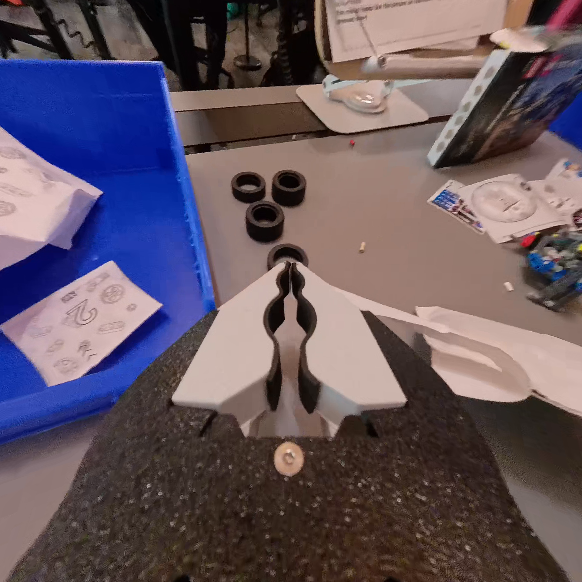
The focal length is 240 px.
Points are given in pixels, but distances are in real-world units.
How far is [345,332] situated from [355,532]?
53mm

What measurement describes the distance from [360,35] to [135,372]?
41.9cm

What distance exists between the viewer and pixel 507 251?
31.5cm

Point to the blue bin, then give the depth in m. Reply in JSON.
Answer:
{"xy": [126, 220], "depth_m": 0.266}

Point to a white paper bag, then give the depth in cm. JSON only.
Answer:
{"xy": [472, 356], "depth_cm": 17.8}

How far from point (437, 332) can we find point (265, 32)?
3620 millimetres

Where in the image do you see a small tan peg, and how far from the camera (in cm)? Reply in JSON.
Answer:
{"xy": [363, 247], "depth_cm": 28.4}

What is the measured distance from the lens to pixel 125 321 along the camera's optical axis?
199 millimetres

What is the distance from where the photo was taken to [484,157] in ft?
1.350

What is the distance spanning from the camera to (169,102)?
0.206 m

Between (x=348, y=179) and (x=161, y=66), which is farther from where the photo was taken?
(x=348, y=179)

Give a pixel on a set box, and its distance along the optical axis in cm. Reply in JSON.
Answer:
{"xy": [504, 104], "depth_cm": 32.2}

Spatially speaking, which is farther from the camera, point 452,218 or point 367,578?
point 452,218

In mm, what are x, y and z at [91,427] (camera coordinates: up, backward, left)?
(-97, -173, 142)

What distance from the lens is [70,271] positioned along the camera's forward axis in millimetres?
229

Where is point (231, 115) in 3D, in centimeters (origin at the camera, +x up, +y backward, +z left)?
(28.7, -39.9, 9.7)

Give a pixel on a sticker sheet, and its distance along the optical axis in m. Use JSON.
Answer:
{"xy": [453, 204], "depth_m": 0.348}

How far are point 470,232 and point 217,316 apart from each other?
0.365 metres

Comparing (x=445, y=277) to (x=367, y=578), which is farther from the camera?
(x=445, y=277)

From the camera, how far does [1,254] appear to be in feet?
0.567

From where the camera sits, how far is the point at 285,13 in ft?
3.906

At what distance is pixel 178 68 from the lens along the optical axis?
0.564m
